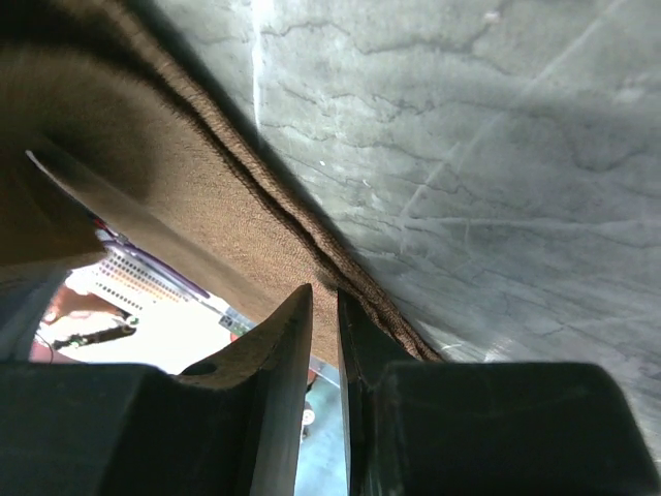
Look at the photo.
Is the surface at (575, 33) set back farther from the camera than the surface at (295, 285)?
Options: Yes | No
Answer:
No
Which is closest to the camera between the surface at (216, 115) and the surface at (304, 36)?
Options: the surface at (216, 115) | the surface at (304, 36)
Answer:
the surface at (304, 36)
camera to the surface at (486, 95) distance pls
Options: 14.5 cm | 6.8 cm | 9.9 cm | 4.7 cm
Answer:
4.7 cm
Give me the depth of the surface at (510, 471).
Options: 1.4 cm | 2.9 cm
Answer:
2.9 cm
